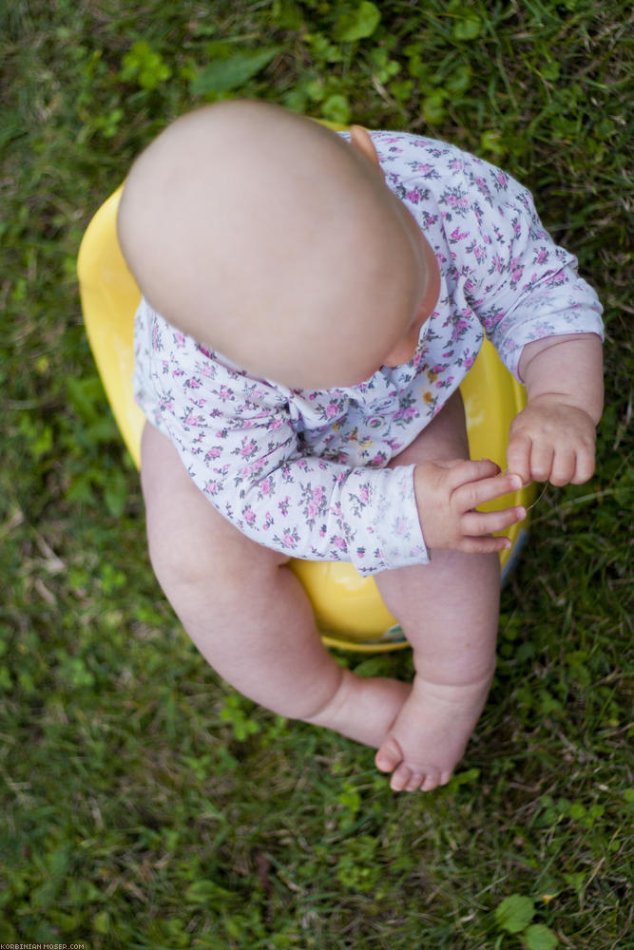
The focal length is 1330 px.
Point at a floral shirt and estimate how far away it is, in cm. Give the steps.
Location: (371, 421)
Edge pixels: (219, 508), (538, 219)
Span in pixels = √((538 - 219)² + (508 - 219)²) = 430 px
True span ≈ 23.7 cm
Distance from the camera = focal length × true span / span in pixels = 1330 × 23.7 / 430 = 73.3 cm
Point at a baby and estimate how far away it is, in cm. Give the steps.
Location: (342, 405)
Edge pixels: (309, 120), (399, 789)
Span in pixels = √((399 - 309)² + (789 - 120)²) = 675 px
True span ≈ 37.0 cm
Distance from the camera = focal length × true span / span in pixels = 1330 × 37.0 / 675 = 72.9 cm
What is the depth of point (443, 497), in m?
0.683
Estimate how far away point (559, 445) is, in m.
0.684
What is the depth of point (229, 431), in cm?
72.4
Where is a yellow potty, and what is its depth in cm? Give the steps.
Location: (320, 581)
Edge pixels: (81, 289), (503, 581)
Span in pixels = √((503 - 81)² + (581 - 289)²) = 513 px
True span ≈ 33.0 cm
Distance from the camera = focal length × true span / span in pixels = 1330 × 33.0 / 513 = 85.6 cm
